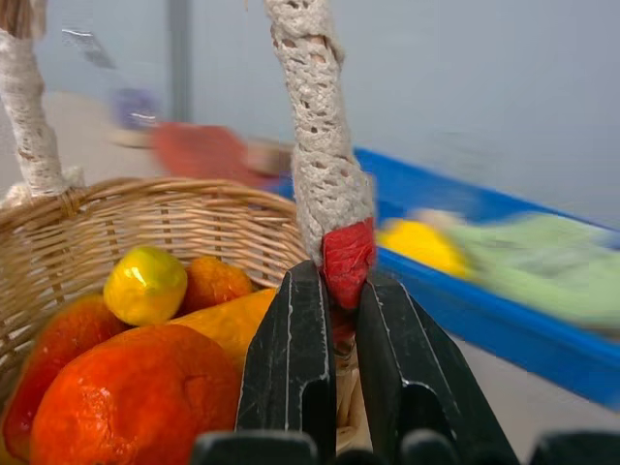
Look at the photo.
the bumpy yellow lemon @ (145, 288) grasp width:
0.037 metres.
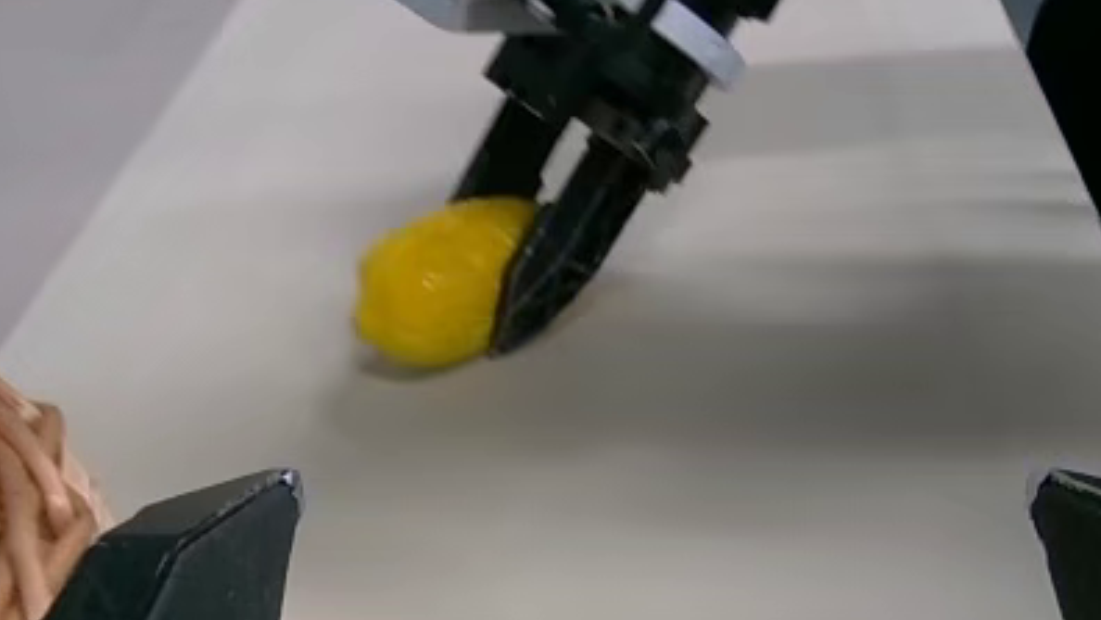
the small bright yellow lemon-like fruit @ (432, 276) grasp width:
0.044 metres.
